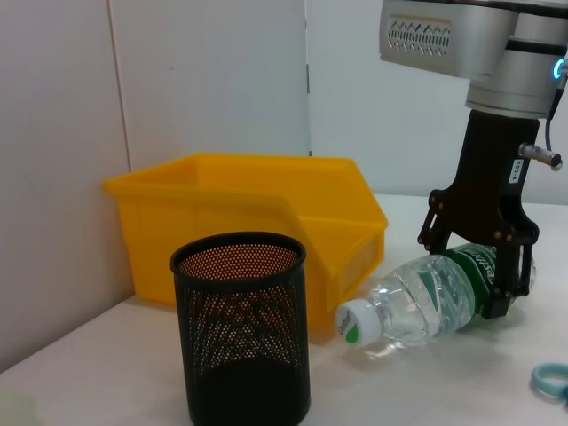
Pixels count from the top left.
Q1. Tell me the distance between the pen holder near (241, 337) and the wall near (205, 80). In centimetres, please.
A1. 38.6 centimetres.

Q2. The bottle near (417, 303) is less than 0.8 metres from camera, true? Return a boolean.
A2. True

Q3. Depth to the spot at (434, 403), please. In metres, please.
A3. 0.343 metres.

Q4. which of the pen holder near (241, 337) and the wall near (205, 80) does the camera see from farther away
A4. The wall.

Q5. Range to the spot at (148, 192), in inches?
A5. 17.9 inches.

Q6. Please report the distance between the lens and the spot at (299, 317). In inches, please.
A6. 12.7 inches.

